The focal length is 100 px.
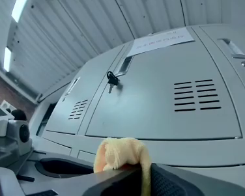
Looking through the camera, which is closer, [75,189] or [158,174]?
[75,189]

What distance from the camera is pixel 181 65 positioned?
176mm

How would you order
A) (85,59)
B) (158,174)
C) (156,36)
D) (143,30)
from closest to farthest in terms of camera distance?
(158,174) → (156,36) → (143,30) → (85,59)

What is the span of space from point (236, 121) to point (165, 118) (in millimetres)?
94

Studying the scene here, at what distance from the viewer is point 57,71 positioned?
8.227 ft

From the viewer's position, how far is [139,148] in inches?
3.68

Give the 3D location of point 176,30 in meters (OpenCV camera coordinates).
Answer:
(0.191, -0.274, 0.318)

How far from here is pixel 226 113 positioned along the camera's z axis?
80 millimetres

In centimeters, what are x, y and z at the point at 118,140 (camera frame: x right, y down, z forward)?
(-0.6, 4.5, 9.9)

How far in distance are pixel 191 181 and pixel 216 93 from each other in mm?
127

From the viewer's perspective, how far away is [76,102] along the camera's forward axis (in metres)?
0.321

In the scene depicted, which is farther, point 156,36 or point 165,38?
point 156,36

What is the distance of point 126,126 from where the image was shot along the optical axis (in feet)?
0.504

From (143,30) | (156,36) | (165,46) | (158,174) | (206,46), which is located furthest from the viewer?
(143,30)

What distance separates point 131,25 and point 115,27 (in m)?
0.240

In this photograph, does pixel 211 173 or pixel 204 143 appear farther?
pixel 204 143

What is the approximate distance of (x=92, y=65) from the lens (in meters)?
0.479

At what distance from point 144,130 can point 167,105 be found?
5.2cm

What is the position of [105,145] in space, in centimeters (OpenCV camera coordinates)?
(-2.1, 5.2, 10.3)

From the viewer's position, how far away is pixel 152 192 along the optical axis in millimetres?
77

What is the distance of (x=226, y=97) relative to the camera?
0.090m

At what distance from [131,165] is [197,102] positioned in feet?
0.394

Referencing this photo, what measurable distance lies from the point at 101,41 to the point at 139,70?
1708 millimetres
